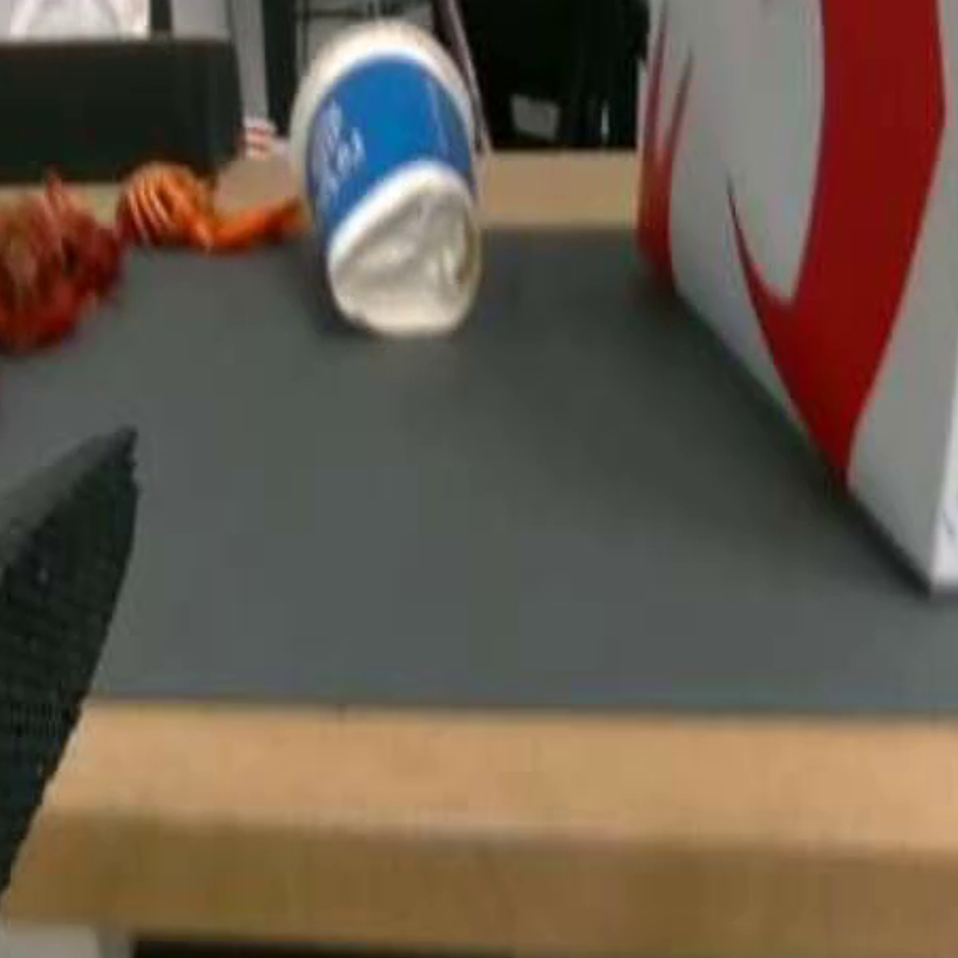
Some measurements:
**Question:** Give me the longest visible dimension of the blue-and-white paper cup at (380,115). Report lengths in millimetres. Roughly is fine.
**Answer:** 132

